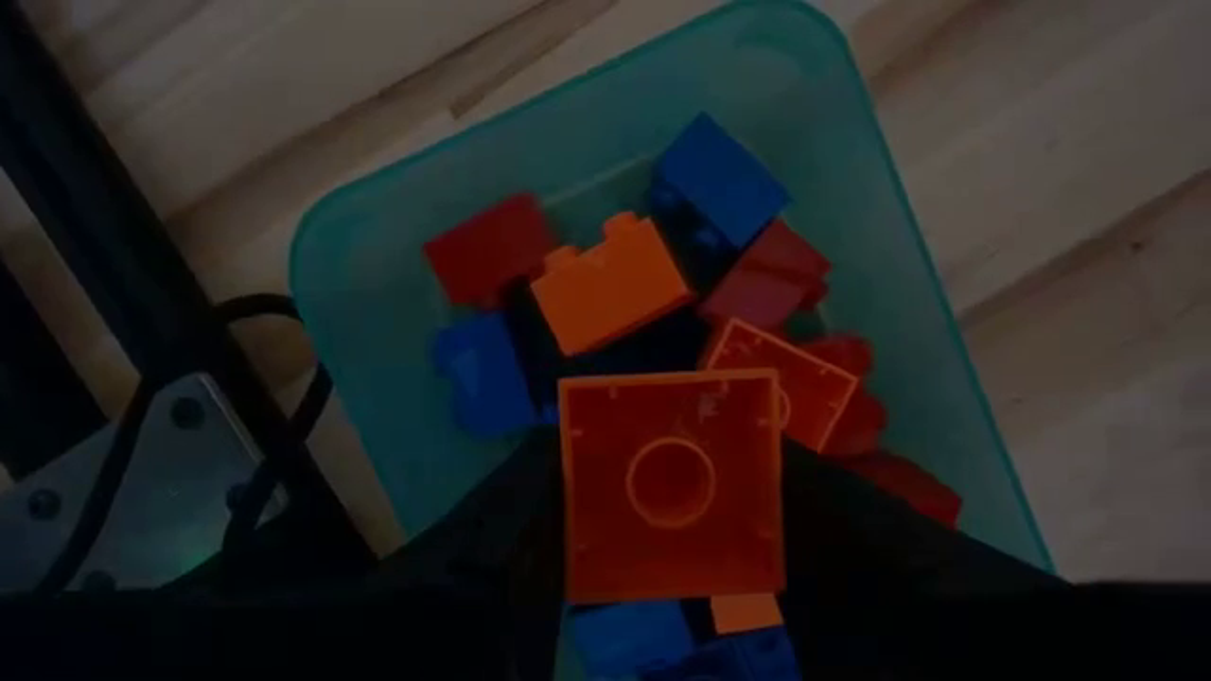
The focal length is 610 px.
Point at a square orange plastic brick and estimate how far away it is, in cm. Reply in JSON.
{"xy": [668, 485], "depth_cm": 9.0}
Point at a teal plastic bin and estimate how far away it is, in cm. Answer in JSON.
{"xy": [831, 116], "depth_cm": 15.0}
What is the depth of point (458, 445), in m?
0.174
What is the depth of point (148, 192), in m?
0.200
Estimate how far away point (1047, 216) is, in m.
0.184
